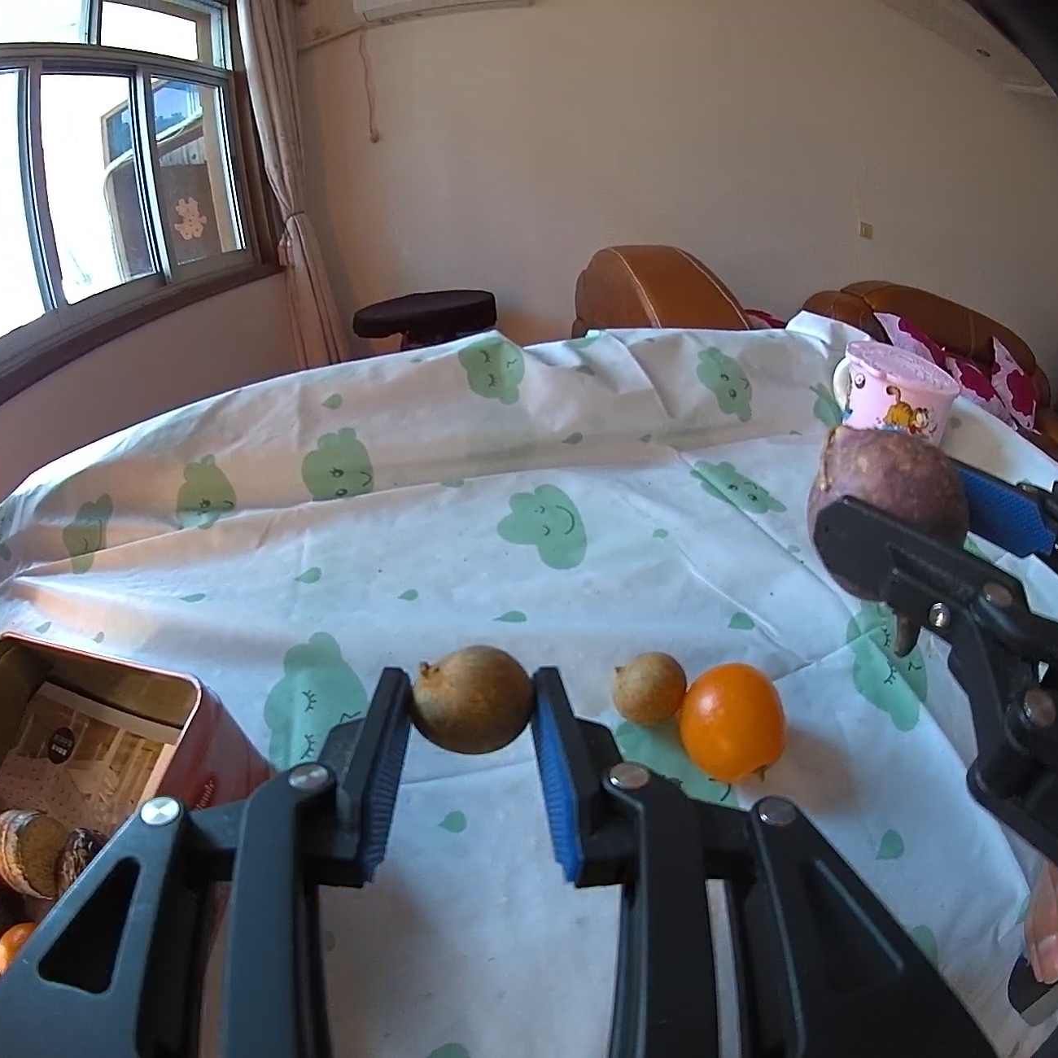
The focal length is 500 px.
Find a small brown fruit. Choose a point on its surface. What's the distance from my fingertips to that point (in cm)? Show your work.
Where the fingertips would meet: pixel (468, 686), depth ≈ 13.1 cm
Small brown fruit: pixel (472, 703), depth ≈ 10.2 cm
Forward = object depth - fingertip depth = 10.2 - 13.1 = -2.9 cm
Right of the fingertips ≈ 0.1 cm
Down from the fingertips ≈ -0.4 cm
Distance = sqrt(forward^2 + right^2 + down^2) = sqrt((-2.9)^2 + 0.1^2 + (-0.4)^2) = 2.9 cm
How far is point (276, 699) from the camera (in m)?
0.18
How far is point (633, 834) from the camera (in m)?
0.07
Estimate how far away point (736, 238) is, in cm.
176.2
